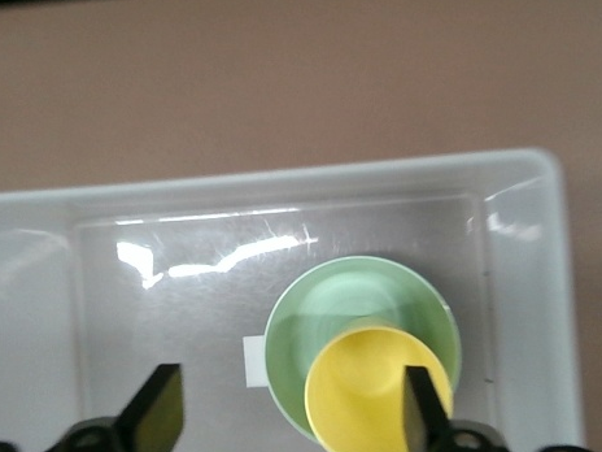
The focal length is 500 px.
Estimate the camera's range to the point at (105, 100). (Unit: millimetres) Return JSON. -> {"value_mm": 369}
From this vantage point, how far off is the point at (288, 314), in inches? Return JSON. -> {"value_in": 13.8}
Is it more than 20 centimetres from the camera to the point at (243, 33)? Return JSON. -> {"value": true}
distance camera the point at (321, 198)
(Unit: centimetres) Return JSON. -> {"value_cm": 34.9}
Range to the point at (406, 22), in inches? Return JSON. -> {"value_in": 13.8}
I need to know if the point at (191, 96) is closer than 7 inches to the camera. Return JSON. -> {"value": false}
